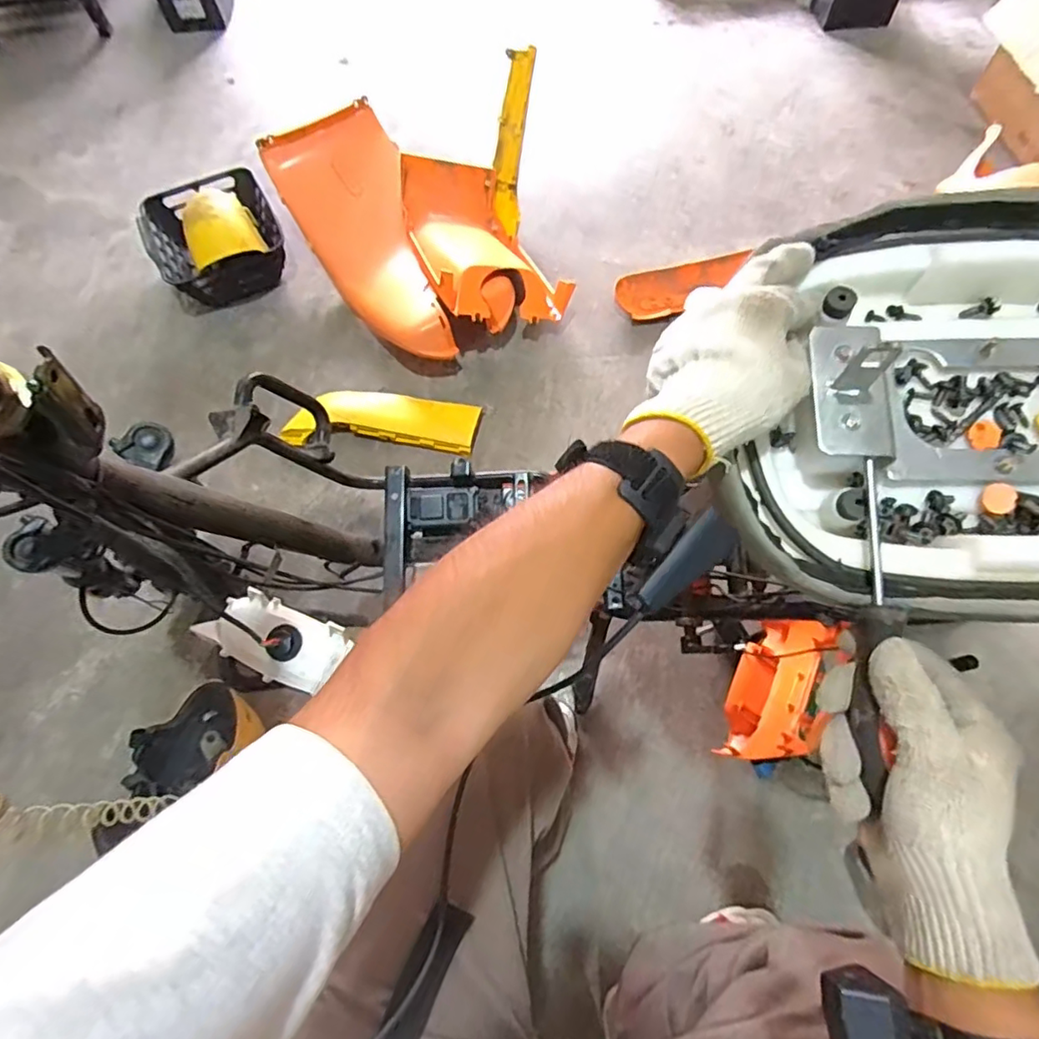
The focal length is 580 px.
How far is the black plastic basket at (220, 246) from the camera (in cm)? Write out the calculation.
Edges: (152, 262), (278, 220)
True size ≈ 30.6 cm
Size in the image = √((278 - 152)² + (262 - 220)²) = 133 px
Distance from the camera = focal length × true size / size in the image = 580 × 30.6 / 133 = 133.4 cm
